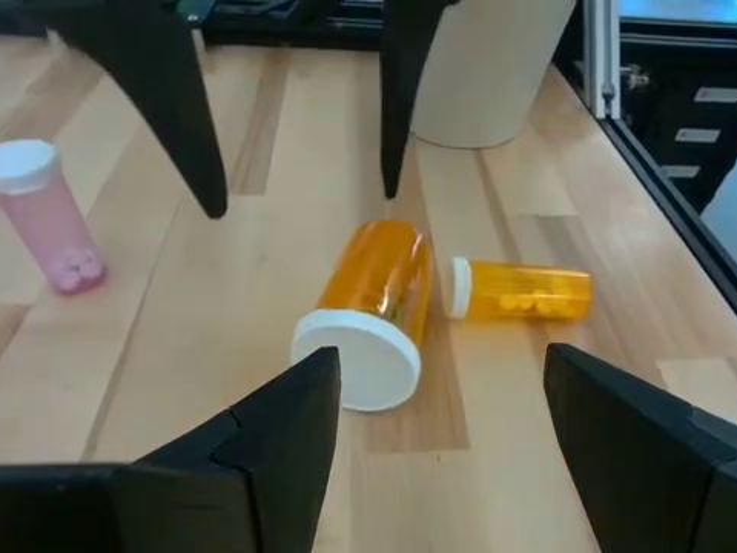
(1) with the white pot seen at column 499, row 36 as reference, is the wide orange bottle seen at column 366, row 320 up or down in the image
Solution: down
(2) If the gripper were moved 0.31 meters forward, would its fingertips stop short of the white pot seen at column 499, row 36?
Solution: No
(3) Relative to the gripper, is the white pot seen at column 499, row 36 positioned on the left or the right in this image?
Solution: right
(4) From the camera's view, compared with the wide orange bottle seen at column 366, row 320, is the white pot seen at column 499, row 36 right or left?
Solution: right
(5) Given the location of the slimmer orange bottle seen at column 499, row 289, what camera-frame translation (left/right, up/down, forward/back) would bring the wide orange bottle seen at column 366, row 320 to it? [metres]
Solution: 0.054 to the right; 0.009 up; 0.051 forward
